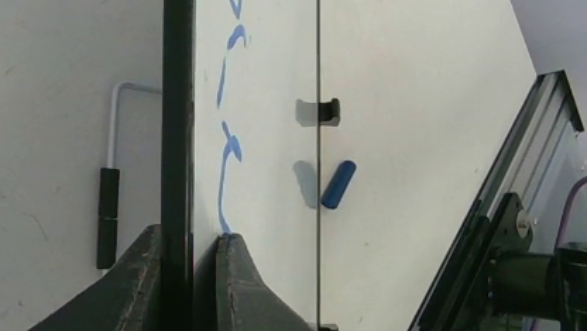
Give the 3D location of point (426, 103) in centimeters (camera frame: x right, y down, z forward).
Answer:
(11.6, -5.5, 56.4)

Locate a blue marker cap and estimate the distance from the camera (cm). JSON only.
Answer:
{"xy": [339, 183], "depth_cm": 45.4}

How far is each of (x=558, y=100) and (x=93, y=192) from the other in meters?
0.64

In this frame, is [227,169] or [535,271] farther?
[535,271]

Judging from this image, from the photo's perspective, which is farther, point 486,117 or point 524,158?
point 524,158

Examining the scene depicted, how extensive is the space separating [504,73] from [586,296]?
0.843 feet

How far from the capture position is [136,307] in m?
0.09

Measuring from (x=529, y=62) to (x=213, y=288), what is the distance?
690mm

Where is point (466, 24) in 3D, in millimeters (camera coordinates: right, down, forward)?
(166, -138, 625)

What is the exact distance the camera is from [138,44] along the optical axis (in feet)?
1.10

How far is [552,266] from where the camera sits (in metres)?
0.58

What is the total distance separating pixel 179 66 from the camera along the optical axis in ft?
0.38

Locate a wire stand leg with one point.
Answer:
(109,199)

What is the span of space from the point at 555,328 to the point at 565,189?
0.17m

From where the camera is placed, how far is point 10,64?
0.28 metres

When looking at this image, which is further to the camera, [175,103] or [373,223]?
[373,223]

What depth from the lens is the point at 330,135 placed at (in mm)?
458

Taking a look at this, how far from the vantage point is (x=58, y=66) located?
11.71 inches

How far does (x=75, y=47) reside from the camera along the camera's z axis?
305mm
